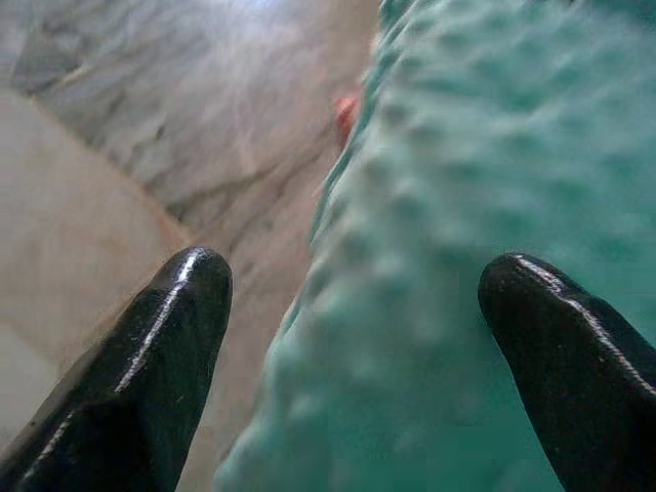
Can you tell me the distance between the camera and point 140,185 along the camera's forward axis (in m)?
0.604

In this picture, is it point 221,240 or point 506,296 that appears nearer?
point 506,296

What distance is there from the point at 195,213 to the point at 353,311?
21.19 inches

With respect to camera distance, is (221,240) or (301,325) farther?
(221,240)

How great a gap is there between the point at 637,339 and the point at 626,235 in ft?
0.178

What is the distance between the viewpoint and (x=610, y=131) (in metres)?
0.124

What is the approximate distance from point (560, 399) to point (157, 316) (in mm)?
71

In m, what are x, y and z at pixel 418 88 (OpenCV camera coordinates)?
(0.030, -0.055, 0.148)

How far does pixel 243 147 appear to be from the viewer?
68.0 centimetres

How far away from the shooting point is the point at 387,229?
0.119m

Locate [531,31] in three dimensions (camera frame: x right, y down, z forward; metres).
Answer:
(0.074, -0.080, 0.155)

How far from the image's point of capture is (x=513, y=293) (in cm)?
8.7

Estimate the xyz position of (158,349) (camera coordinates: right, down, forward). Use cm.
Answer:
(-2.7, 1.6, 6.4)

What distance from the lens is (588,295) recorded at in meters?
0.074

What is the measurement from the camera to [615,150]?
0.121 m

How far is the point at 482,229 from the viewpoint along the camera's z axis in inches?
4.37

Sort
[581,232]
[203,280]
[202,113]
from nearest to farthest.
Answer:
[203,280] → [581,232] → [202,113]

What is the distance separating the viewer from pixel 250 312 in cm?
56.0

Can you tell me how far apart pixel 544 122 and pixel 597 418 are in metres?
0.094

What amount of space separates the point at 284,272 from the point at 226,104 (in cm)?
32.4

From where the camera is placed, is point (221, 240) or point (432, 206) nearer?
point (432, 206)

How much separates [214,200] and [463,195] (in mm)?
553

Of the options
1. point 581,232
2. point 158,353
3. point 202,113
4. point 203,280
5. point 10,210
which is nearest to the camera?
point 158,353
